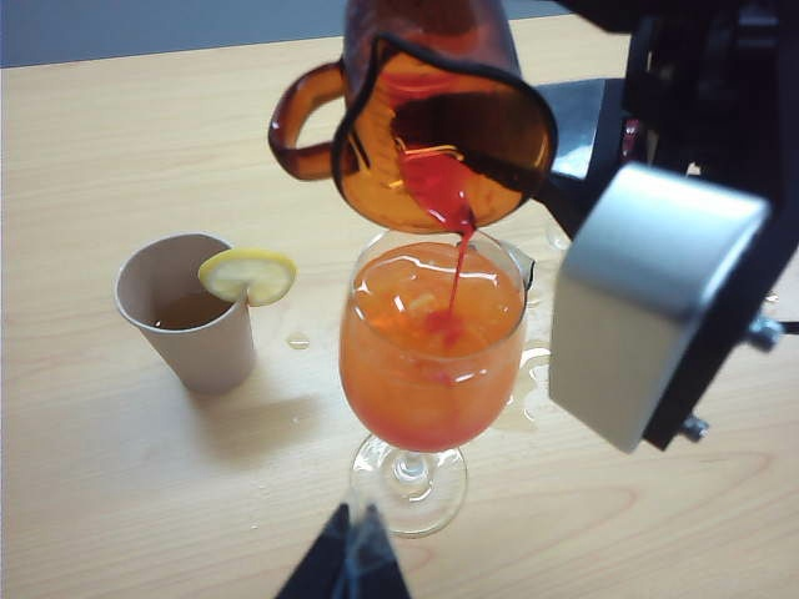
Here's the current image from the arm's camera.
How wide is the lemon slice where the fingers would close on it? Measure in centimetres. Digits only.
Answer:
5.3
